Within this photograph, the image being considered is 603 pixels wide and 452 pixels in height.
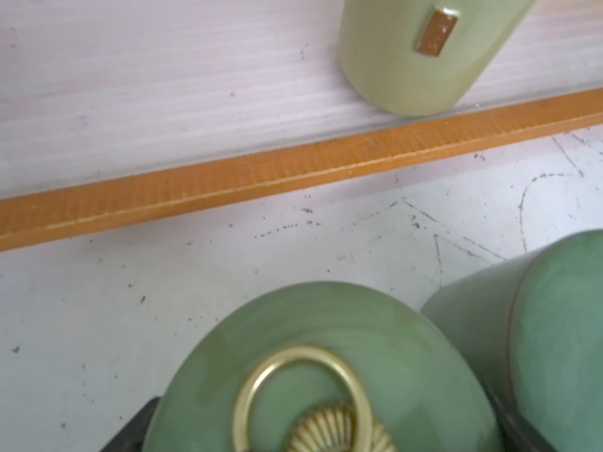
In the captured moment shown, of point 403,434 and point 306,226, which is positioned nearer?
point 403,434

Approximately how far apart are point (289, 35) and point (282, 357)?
0.189 metres

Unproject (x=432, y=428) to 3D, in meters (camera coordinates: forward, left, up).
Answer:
(0.072, -0.026, -0.037)

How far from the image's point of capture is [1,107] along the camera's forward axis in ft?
0.610

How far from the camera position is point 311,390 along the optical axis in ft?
0.234

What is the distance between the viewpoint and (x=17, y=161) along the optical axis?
17.9cm

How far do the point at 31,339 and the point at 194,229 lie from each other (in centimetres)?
7.7

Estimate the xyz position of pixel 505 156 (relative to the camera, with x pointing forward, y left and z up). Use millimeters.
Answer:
(208, -121, 39)

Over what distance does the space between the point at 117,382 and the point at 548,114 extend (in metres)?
0.244

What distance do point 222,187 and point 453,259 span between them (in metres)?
0.121

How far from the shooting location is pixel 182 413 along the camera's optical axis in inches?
2.86

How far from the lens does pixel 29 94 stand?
188mm

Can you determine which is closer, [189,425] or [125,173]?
[189,425]

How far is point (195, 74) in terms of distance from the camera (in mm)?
196

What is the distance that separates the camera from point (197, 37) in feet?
0.666

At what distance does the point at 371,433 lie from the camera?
6.7 cm

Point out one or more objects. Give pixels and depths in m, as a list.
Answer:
- green jar [306, 332]: 0.078 m
